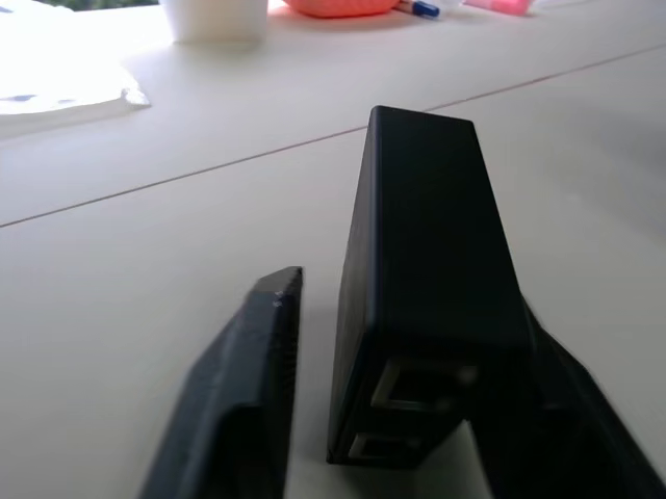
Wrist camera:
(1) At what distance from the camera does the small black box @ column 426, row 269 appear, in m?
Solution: 0.066
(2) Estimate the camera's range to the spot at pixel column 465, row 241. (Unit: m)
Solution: 0.071
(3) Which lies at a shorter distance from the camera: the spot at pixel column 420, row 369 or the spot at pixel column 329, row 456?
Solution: spot at pixel column 420, row 369
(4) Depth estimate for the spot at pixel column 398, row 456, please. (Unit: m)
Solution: 0.090
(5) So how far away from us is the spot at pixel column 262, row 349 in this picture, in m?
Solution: 0.063
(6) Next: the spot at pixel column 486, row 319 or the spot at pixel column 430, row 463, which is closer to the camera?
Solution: spot at pixel column 486, row 319
